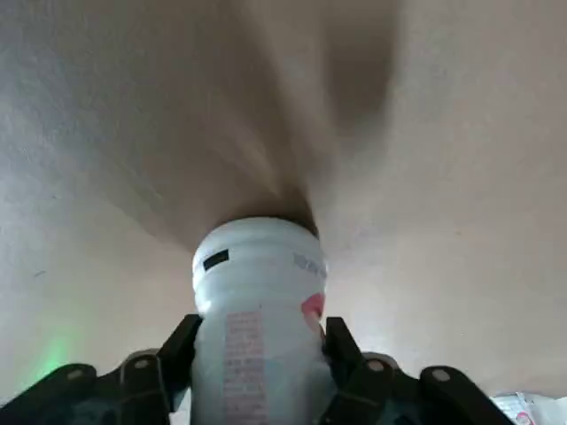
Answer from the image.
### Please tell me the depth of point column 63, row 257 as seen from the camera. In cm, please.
16.6 centimeters

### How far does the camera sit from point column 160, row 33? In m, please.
0.084 meters

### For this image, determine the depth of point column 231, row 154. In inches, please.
4.7 inches

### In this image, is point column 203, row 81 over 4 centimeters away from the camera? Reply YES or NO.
YES

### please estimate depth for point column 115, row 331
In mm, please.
255 millimeters

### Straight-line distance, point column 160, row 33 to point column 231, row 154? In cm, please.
4.3 centimeters

